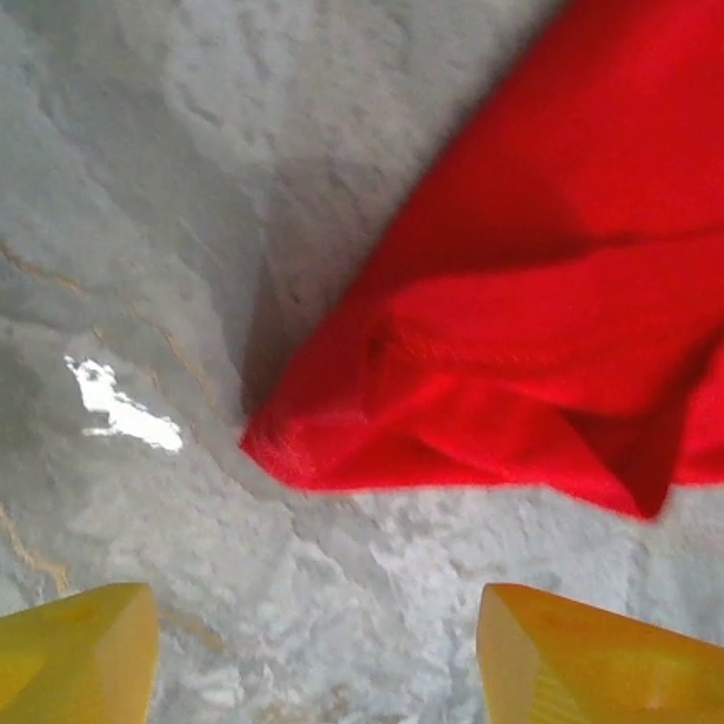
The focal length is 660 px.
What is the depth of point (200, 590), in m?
0.135
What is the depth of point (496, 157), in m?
0.102
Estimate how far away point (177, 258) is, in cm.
9.3
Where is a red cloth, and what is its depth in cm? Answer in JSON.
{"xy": [586, 312], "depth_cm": 11.3}
